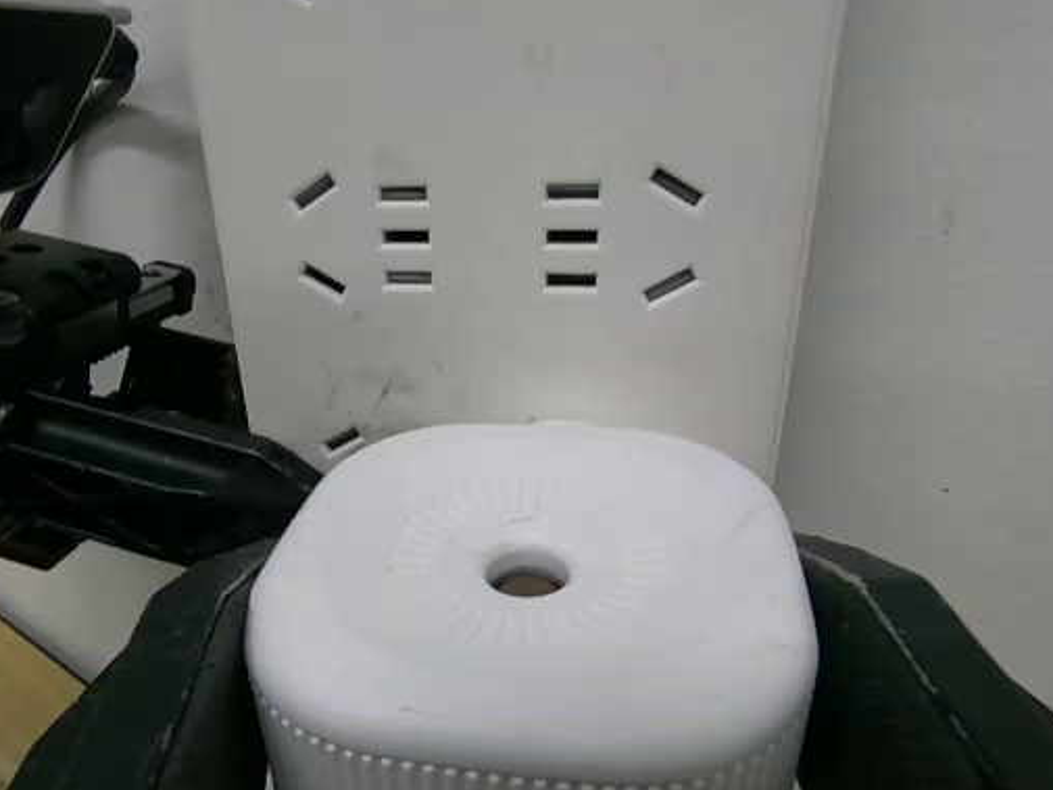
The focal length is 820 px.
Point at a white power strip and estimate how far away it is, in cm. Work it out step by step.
Pixel: (520, 196)
Edge pixels: (219, 227), (807, 227)
Apparent size = 807 - 219 = 588 px
Actual size ≈ 8.3 cm
Depth = focal length * actual size / apparent size = 820 * 8.3 / 588 = 11.6 cm
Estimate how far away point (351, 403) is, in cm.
12.9
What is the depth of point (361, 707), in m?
0.069
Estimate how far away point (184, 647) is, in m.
0.072
